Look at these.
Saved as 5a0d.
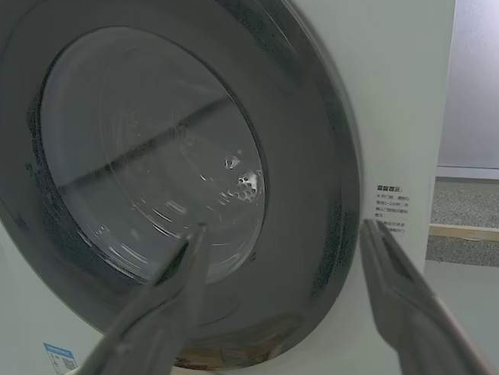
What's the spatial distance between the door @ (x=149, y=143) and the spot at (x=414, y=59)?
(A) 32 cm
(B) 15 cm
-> A
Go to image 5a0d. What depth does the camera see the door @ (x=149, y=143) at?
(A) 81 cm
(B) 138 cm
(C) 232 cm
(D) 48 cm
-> D
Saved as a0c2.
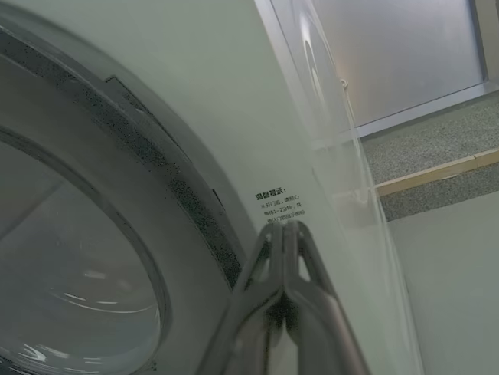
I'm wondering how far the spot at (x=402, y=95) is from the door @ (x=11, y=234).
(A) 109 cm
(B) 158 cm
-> A
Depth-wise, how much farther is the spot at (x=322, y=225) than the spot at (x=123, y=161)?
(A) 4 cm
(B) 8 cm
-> A
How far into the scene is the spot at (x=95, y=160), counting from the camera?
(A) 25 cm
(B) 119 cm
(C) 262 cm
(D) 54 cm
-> A
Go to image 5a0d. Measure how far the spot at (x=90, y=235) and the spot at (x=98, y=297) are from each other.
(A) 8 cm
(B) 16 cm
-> A
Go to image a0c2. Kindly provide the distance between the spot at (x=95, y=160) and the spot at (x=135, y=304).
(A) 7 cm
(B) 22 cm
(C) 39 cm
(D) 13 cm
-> B
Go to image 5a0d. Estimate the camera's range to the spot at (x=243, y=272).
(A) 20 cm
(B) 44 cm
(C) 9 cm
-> B
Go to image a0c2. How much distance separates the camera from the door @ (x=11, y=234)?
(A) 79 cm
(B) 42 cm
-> B
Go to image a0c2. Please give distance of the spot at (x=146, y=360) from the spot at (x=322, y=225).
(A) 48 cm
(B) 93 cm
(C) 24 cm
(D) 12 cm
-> C
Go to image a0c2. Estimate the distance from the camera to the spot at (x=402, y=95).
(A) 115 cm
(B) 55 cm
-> A
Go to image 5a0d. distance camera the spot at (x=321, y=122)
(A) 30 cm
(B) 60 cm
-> A
